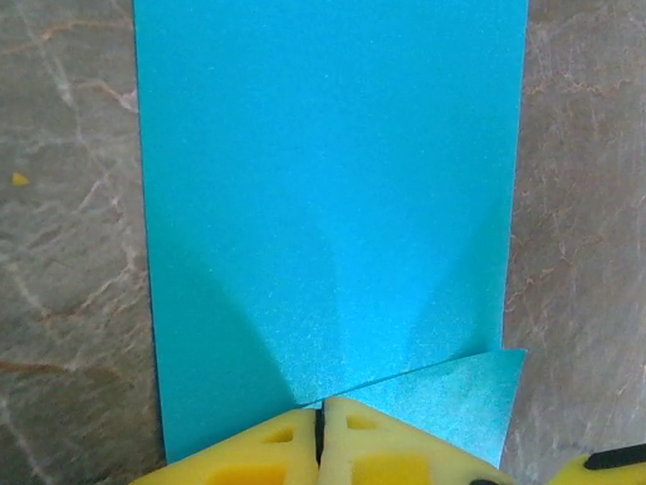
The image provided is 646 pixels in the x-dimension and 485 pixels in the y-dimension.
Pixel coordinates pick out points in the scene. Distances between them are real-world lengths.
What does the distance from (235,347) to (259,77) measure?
0.044 meters

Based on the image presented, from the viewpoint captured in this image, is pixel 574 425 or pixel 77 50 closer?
pixel 77 50

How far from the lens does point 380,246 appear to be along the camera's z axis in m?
0.102

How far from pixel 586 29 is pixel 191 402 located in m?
0.168

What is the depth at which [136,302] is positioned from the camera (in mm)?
69

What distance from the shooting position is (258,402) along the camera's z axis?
3.35 inches

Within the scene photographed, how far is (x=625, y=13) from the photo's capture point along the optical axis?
18.5 cm

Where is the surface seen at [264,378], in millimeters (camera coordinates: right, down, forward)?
(-10, 24, 85)

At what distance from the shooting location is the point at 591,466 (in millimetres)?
111

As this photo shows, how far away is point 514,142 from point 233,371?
100 millimetres

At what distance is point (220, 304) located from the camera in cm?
7.8

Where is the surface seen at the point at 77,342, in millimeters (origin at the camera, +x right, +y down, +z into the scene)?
(-32, 13, 64)

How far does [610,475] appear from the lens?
0.351 ft

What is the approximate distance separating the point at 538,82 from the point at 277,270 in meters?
0.105

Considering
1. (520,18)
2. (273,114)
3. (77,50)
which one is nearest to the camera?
(77,50)

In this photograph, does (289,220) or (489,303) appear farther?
(489,303)

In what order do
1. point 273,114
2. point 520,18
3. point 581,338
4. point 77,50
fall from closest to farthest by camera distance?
point 77,50
point 273,114
point 520,18
point 581,338

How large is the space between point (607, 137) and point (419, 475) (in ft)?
0.546

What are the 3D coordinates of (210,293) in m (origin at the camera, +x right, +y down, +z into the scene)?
(-0.017, 0.008, 0.077)

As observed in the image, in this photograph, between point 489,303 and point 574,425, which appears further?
point 574,425

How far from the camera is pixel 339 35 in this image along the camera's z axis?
89mm

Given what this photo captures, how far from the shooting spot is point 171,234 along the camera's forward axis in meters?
0.071
